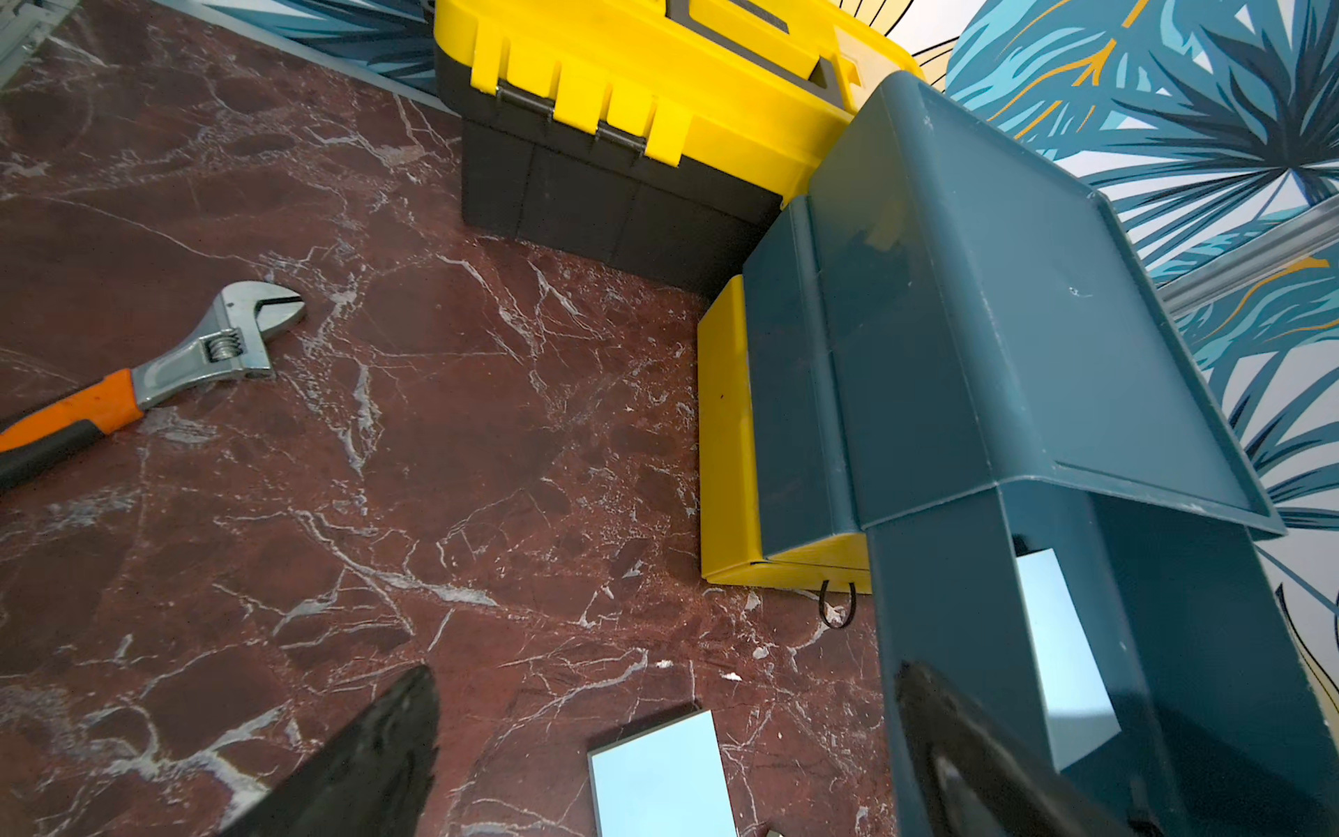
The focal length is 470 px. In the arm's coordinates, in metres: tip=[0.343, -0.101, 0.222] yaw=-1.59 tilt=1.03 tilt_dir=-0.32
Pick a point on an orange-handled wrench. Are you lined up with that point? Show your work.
Orange-handled wrench: pixel (144, 371)
Where the gripper would land, going straight down: (504, 684)
Error right in the image ≈ -0.202 m
Error up in the image ≈ 0.133 m
Image right, in the arm's axes = (cos(yaw), sin(yaw)) = (cos(-1.59), sin(-1.59)) = (-0.019, -1.000)
Image up, in the arm's axes = (-sin(yaw), cos(yaw)) = (1.000, -0.019)
Move = error right × image right + error up × image up = -0.202 × (-0.019, -1.000) + 0.133 × (1.000, -0.019) = (0.137, 0.199) m
Goal = tip + move = (0.343, -0.101) + (0.137, 0.199) = (0.480, 0.098) m
Length of the move = √(0.137² + 0.199²) = 0.242 m
Lined up (within 0.02 m)? 0.242 ≥ 0.02, so no
